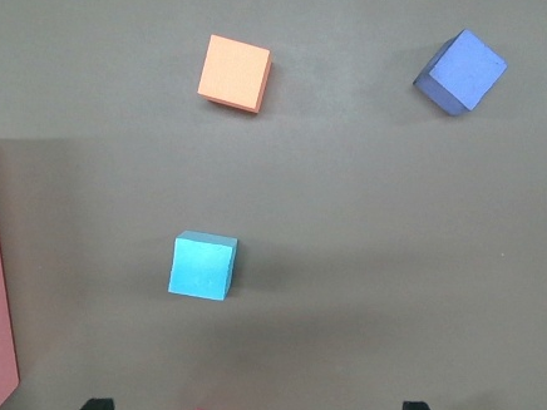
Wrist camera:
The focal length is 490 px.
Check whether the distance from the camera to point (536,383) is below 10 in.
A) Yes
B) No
B
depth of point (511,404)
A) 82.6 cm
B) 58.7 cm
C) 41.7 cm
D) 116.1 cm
B
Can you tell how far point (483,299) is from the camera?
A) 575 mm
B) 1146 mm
A
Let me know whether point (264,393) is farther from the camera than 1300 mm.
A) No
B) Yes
A
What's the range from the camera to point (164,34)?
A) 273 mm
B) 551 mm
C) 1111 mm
B
